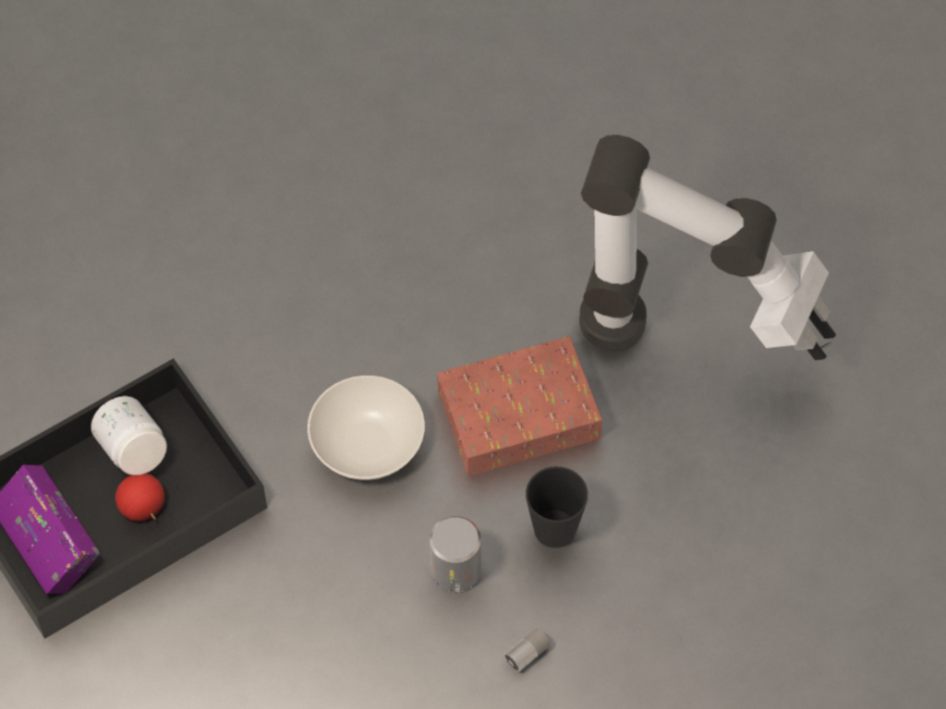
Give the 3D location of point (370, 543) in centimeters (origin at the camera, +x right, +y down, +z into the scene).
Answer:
(-15.1, 28.0, 387.0)

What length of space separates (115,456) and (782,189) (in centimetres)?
115.3

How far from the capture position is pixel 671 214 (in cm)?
372.5

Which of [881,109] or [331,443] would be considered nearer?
[331,443]

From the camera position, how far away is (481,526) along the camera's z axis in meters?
3.883

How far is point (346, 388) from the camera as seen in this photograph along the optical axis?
12.965ft

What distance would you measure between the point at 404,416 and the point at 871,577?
737mm

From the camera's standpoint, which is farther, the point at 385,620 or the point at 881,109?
the point at 881,109

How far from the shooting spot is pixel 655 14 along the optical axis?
4352 millimetres

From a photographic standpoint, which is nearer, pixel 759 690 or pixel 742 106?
pixel 759 690

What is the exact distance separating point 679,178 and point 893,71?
1.367 ft

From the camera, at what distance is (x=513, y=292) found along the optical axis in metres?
4.085

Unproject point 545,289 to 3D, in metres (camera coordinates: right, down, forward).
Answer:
(0.113, -0.102, 4.087)

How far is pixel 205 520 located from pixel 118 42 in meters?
0.941

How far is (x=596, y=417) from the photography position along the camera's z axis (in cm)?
390.4

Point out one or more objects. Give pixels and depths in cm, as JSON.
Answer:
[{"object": "can", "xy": [455, 554], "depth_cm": 373.9}, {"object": "jar", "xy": [128, 436], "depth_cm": 381.2}]

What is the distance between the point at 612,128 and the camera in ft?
13.904

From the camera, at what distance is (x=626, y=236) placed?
3.796 meters
